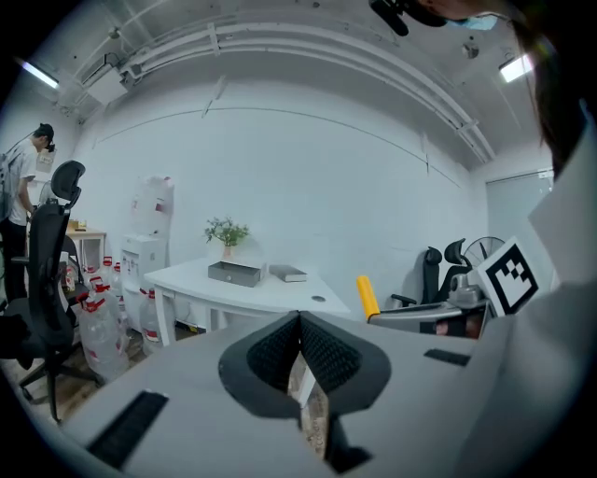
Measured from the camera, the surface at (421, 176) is 1.227m away.
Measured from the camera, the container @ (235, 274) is 0.617m away.
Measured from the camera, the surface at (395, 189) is 1.187m away.
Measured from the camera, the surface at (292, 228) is 1.103m away.
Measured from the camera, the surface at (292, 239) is 1.106m away.
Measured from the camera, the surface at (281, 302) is 0.534m away.
